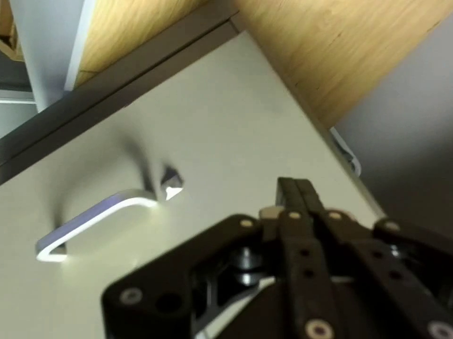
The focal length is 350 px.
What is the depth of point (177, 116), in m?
0.30
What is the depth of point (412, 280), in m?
0.09
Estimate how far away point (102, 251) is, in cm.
27.8
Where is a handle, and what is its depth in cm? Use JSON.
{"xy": [51, 252], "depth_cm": 27.5}
